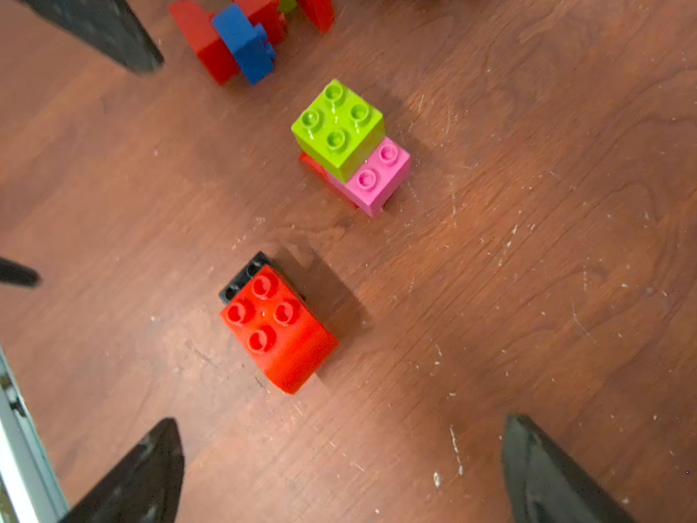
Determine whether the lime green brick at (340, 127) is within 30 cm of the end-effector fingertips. Yes.
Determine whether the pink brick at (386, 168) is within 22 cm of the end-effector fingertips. Yes.
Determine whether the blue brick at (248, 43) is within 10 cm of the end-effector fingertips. No.
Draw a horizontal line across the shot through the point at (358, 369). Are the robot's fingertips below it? Yes.
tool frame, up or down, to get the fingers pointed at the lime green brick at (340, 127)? Up.
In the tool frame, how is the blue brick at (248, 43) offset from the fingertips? Left by 6.1 cm, up by 7.1 cm and forward by 19.1 cm.
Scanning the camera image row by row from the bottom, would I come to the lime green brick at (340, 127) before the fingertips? No.
